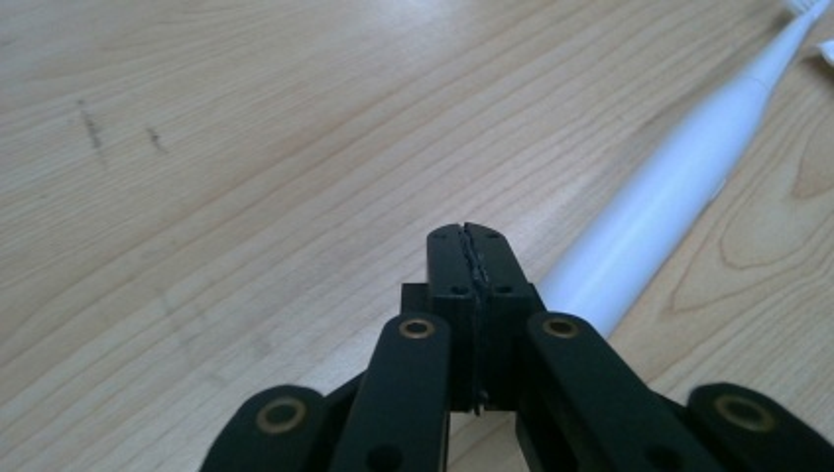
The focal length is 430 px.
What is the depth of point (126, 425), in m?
0.13
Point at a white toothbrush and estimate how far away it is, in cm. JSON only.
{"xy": [598, 280], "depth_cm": 11.9}
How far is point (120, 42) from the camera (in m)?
0.20
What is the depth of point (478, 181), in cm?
16.3
